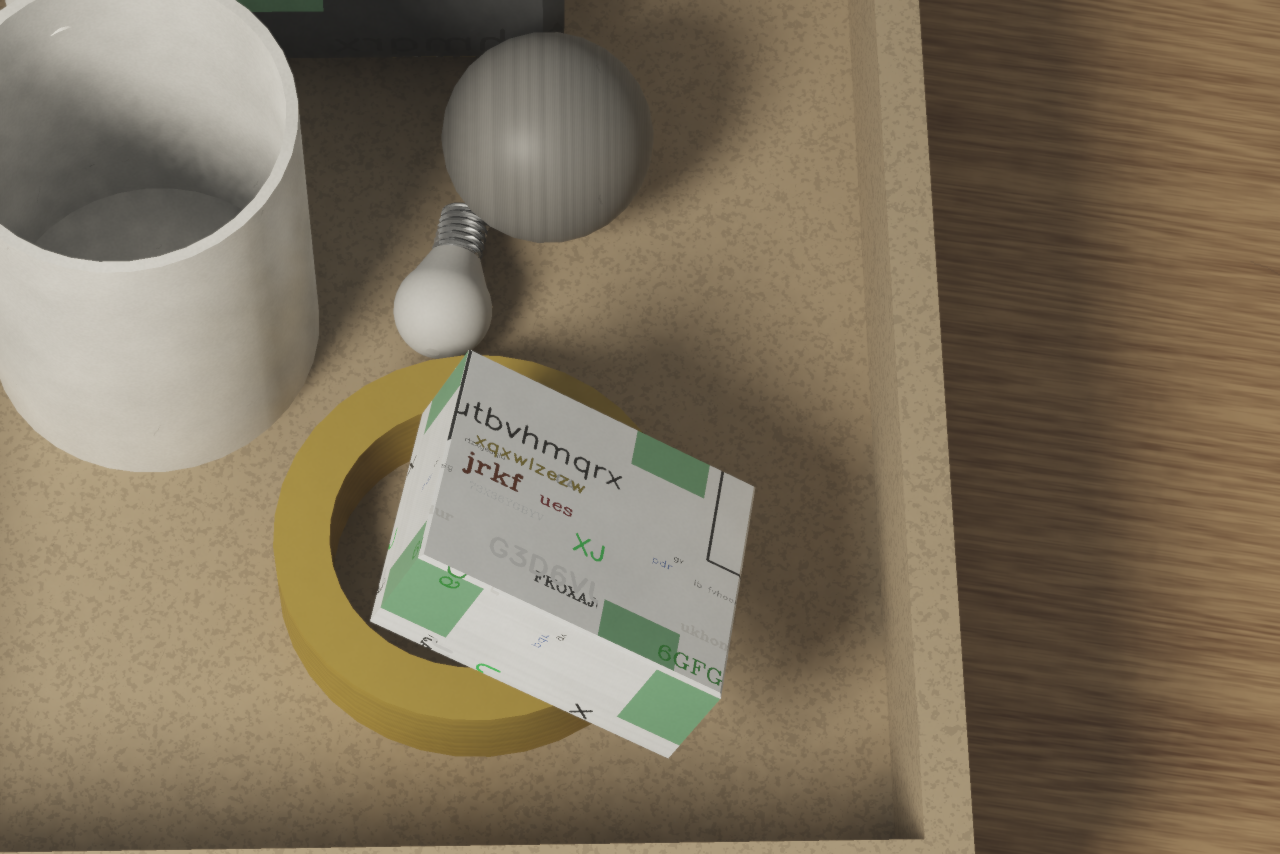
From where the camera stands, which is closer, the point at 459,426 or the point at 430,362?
the point at 459,426

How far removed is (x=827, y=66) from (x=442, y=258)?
0.133m

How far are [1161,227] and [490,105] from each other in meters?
0.196

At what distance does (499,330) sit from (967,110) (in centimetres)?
15.0

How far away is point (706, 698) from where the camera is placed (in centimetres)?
98.7

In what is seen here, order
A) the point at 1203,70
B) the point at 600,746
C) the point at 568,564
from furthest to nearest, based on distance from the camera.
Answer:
the point at 1203,70, the point at 600,746, the point at 568,564

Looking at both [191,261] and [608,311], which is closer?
[191,261]

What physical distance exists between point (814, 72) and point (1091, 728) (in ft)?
0.690

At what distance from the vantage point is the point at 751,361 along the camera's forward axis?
1.106 meters

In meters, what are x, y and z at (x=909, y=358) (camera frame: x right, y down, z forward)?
(0.068, -0.017, 1.025)

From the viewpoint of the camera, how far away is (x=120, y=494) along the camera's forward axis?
3.553 ft

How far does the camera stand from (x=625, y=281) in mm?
1116

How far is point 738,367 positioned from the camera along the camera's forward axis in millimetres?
1105

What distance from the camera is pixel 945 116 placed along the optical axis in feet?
3.762

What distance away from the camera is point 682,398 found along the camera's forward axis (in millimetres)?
1100

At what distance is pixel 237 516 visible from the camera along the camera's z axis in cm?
108.1

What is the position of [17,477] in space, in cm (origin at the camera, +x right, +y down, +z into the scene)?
(-16.6, 1.3, 108.5)
